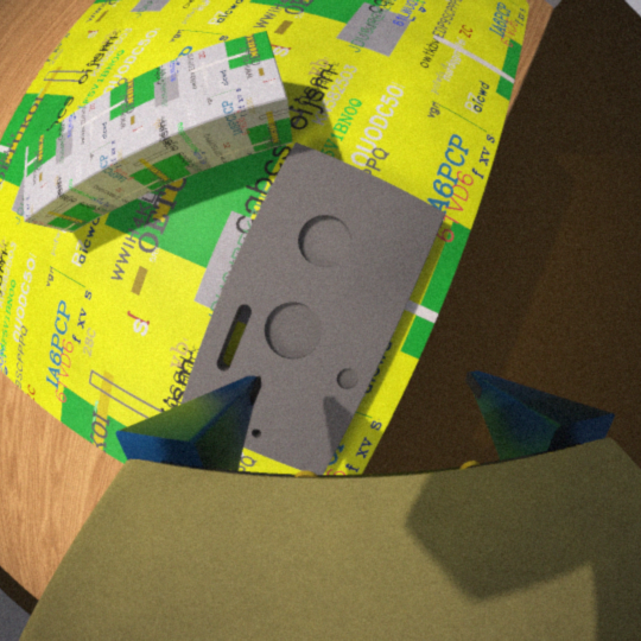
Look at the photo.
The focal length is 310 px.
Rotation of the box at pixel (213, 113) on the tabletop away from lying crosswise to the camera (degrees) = 16 deg
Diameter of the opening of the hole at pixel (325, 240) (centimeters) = 2.9 centimeters
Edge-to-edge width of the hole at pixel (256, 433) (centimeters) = 0.6 centimeters
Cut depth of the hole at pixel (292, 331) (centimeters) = 0.4 centimeters
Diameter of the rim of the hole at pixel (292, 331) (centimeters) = 3.2 centimeters
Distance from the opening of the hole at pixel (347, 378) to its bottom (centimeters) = 0.4 centimeters
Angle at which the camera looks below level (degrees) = 85 deg
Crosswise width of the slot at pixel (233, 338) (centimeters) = 0.8 centimeters
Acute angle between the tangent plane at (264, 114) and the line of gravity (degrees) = 0 deg
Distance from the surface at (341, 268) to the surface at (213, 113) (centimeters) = 10.7 centimeters
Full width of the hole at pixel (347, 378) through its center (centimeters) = 1.2 centimeters
